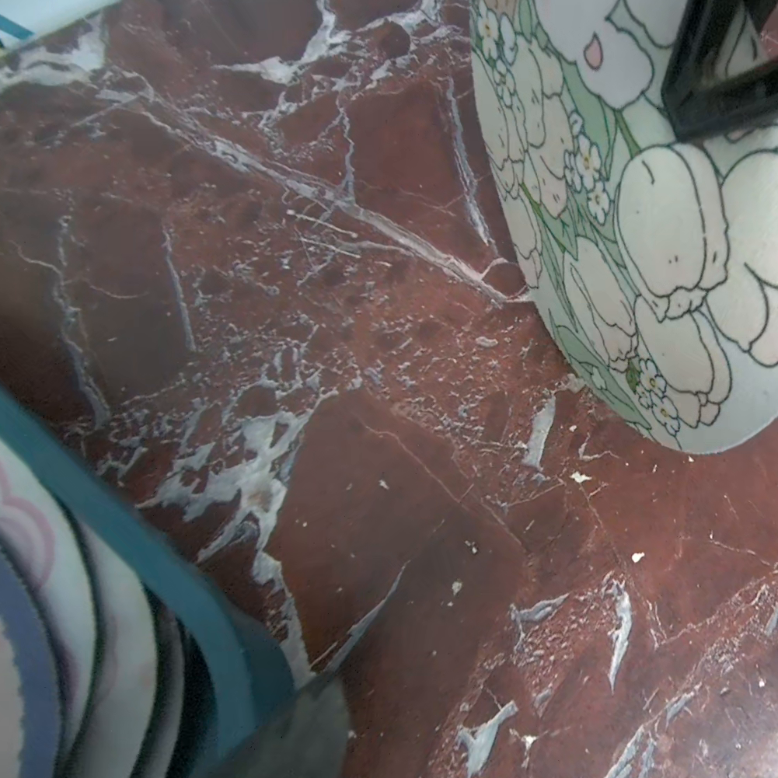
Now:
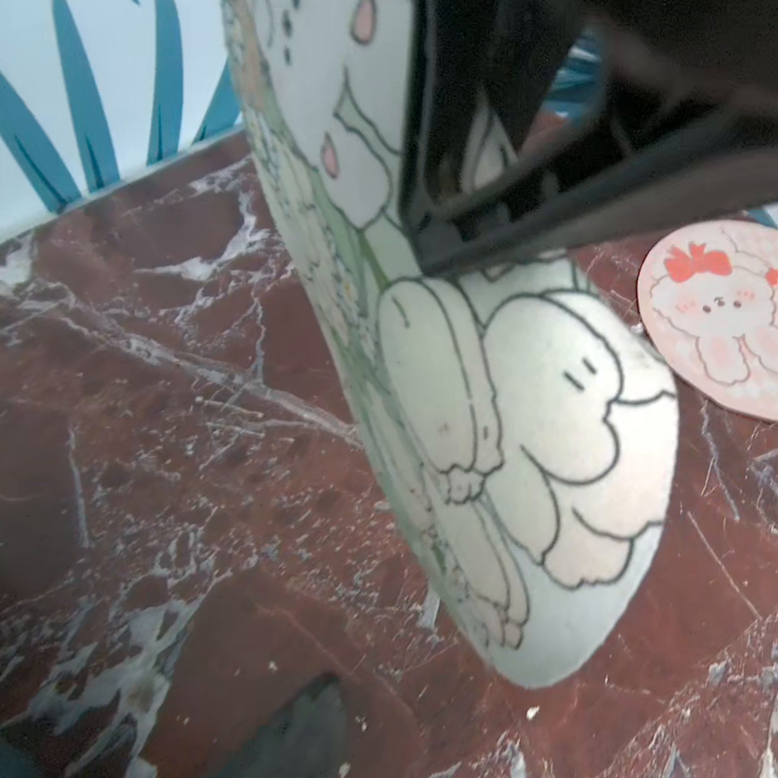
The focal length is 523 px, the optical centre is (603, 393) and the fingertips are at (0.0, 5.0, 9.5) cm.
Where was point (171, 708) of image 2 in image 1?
[289, 511]
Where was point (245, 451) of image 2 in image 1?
[342, 271]
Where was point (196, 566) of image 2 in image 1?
[302, 382]
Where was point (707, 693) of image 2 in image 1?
out of view
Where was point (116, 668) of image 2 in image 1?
[235, 468]
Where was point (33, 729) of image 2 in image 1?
[165, 514]
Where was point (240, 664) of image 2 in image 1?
[352, 478]
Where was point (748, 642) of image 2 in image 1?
out of view
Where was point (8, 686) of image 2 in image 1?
[136, 473]
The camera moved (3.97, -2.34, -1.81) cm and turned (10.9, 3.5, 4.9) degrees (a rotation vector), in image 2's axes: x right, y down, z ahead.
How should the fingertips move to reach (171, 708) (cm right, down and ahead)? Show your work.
In image 1: (289, 511)
Lens distortion: small
With the camera's turn undone = (289, 511) rotated by (-10.9, -3.5, -4.9) degrees = (236, 661)
Shift in x = 236 − 171 = 65 px
Pixels from centre = 236 − 603 = -367 px
Depth = (focal length × move right − pixels from centre × move ahead) / shift = (523 × 3.97 − (-367) × (-1.81)) / 65 = (2076.31 − 664.27) / 65 = 1412.04 / 65 = 21.7 cm
Right of the camera ≈ -18.0 cm
Down from the camera ≈ 12.2 cm
From the fingertips = (right, down, depth) − fingertips = (-18.0, 12.2, 21.7) − (0.0, 5.0, 9.5) = (-18.0, 7.2, 12.2) cm
Between the fingers? no
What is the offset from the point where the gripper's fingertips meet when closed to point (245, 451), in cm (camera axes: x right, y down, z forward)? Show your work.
In image 1: (342, 271)
Lens distortion: small
With the camera's turn undone = (342, 271) rotated by (-10.9, -3.5, -4.9) degrees = (302, 394)
Shift in x = 302 − 245 = 57 px
Pixels from centre = 302 − 603 = -301 px
Depth = (focal length × move right − pixels from centre × move ahead) / shift = (523 × 3.97 − (-301) × (-1.81)) / 57 = (2076.31 − 544.81) / 57 = 1531.5 / 57 = 26.9 cm
Right of the camera ≈ -18.4 cm
Down from the camera ≈ 2.8 cm
From the fingertips = (right, down, depth) − fingertips = (-18.4, 2.8, 26.9) − (0.0, 5.0, 9.5) = (-18.4, -2.2, 17.4) cm
Between the fingers? no
